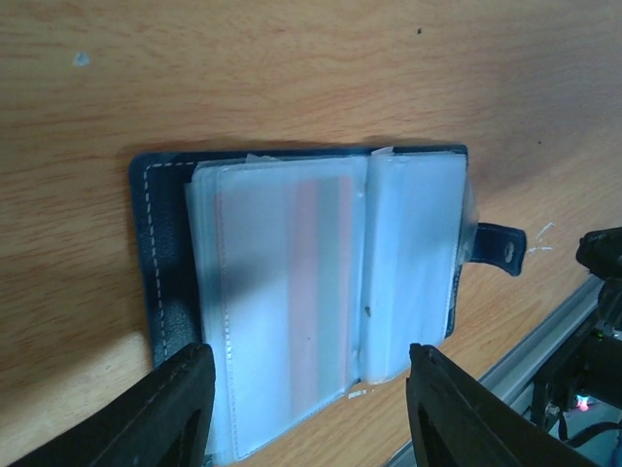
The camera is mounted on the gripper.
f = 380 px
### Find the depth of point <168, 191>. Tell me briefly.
Along the camera's viewing axis, point <168, 191> is 10.0 centimeters out.

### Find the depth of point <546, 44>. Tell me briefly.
Along the camera's viewing axis, point <546, 44> is 22.7 centimeters out.

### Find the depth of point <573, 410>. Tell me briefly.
Along the camera's viewing axis, point <573, 410> is 38.7 centimeters out.

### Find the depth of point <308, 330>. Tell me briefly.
Along the camera's viewing axis, point <308, 330> is 13.5 centimeters out.

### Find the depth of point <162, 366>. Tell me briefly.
Along the camera's viewing axis, point <162, 366> is 7.9 centimeters out.

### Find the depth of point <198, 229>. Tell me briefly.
Along the camera's viewing axis, point <198, 229> is 10.1 centimeters out.

